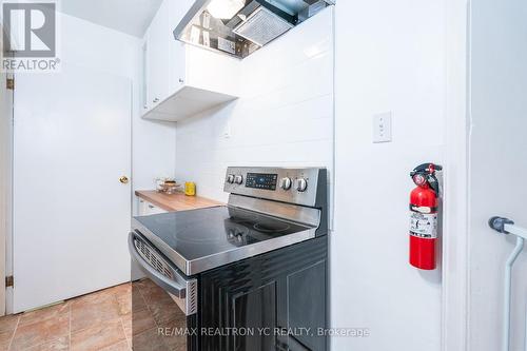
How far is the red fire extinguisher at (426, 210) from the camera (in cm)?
73.4
